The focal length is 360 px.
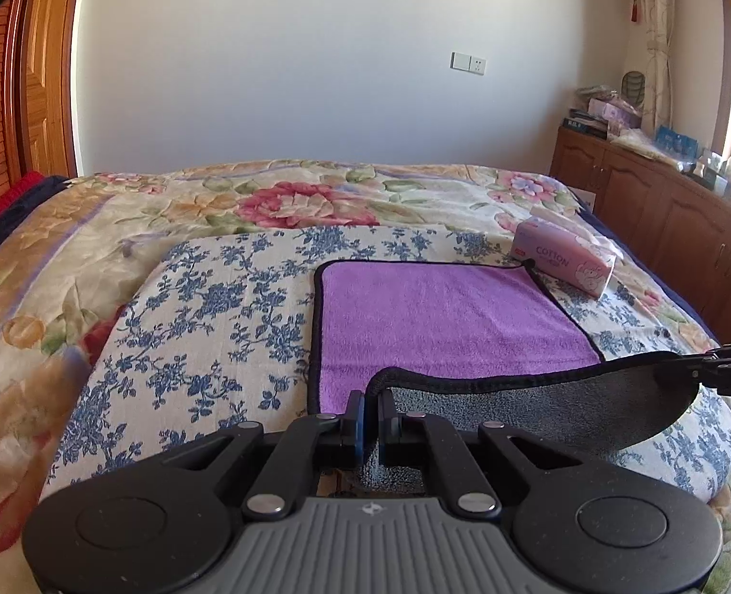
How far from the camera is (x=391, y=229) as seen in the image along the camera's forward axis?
52.5cm

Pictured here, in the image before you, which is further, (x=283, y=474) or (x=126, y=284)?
(x=126, y=284)

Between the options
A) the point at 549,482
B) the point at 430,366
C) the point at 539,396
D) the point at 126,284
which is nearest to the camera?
the point at 549,482

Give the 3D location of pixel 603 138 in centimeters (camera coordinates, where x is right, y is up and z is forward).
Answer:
(111.3, 77.0, 128.6)

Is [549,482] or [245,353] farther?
[245,353]

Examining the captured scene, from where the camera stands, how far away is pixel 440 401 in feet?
0.558

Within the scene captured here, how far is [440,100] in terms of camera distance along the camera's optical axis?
1.463m

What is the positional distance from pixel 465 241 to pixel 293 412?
389mm

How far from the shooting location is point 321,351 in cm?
29.0

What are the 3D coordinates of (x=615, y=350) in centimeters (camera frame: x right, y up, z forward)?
(28.2, -5.7, 32.9)

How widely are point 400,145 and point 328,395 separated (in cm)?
154.2

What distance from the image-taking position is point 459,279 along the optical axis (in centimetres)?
41.6

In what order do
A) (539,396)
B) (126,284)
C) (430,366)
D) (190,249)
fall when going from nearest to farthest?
(539,396) < (430,366) < (126,284) < (190,249)

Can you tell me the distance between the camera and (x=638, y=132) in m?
1.139

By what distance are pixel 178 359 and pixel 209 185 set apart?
0.583 m

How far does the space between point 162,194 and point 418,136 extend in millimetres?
1240

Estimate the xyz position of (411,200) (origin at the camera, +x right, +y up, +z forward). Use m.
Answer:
(0.098, 0.208, 0.745)

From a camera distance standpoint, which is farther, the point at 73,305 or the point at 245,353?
the point at 73,305

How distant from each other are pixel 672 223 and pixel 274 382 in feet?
4.678

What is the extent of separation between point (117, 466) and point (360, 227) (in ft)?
1.429

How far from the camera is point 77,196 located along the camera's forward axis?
55.7cm

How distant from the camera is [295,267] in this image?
1.374 feet

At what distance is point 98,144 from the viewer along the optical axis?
128.3cm
